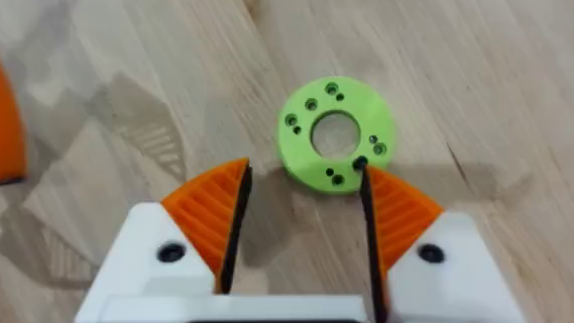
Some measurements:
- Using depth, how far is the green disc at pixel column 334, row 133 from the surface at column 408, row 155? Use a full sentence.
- distance from the green disc at pixel column 334, row 133 to the surface at column 408, row 155 is roughly 0.060 m
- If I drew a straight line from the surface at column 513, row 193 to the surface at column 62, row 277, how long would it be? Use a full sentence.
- In the real scene, the surface at column 513, row 193 and the surface at column 62, row 277 are separated by 0.366 m, point to point.
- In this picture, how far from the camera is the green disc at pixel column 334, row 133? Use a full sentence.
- From where the picture was taken, the green disc at pixel column 334, row 133 is about 0.290 m away.
